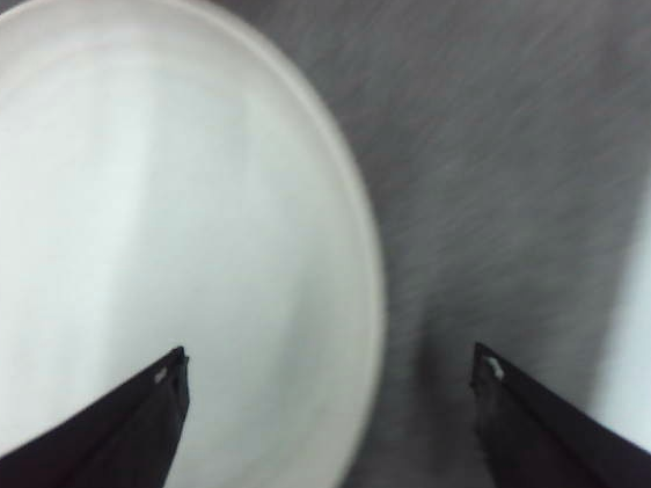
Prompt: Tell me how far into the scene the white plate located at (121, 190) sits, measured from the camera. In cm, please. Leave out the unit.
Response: 20.1

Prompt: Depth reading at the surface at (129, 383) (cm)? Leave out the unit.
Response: 10.5

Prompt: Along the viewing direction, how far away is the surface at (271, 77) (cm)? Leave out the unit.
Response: 18.0

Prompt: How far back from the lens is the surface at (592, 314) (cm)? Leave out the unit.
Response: 15.2

